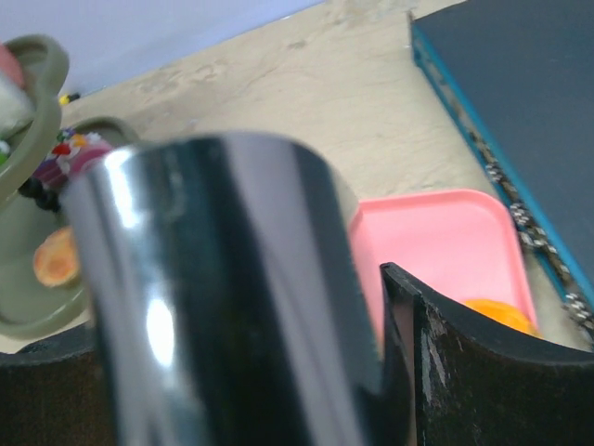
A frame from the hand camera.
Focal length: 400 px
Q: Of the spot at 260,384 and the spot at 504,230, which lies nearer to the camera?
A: the spot at 260,384
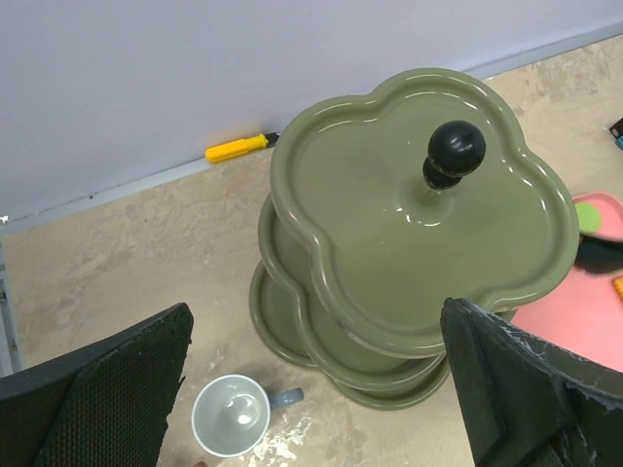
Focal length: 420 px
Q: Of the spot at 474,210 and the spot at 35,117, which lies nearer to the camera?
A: the spot at 474,210
